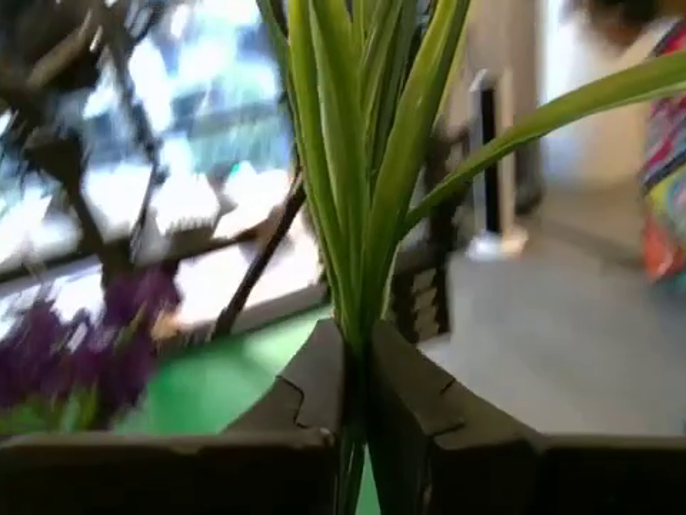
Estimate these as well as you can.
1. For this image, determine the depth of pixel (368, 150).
approximately 9.6 centimeters
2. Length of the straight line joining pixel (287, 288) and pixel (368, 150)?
approximately 82.6 centimeters
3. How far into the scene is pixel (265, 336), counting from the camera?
approximately 81.0 centimeters
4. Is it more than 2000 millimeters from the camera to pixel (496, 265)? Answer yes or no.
yes
